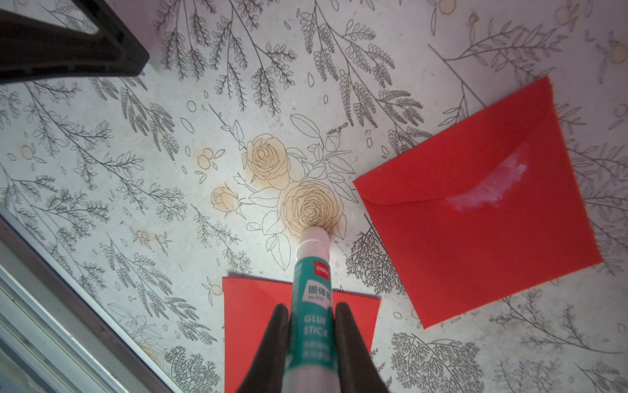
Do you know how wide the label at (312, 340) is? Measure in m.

About 0.015 metres

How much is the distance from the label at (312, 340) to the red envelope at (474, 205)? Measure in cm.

About 11.6 centimetres

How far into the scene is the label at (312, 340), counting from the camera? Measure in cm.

About 7.0 centimetres

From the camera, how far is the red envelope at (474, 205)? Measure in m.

About 0.127 metres

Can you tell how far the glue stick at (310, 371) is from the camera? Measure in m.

About 0.063 metres

